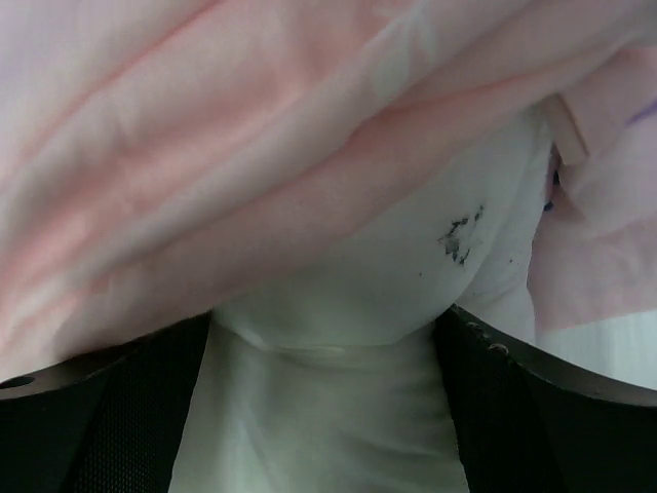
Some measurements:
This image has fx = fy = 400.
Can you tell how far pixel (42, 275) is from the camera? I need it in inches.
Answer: 4.2
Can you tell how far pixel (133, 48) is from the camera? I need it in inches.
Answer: 4.0
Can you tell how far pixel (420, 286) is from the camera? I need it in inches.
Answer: 4.5
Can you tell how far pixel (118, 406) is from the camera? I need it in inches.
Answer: 3.3
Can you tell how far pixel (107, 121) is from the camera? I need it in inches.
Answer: 4.0
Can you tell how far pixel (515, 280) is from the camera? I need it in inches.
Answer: 5.2
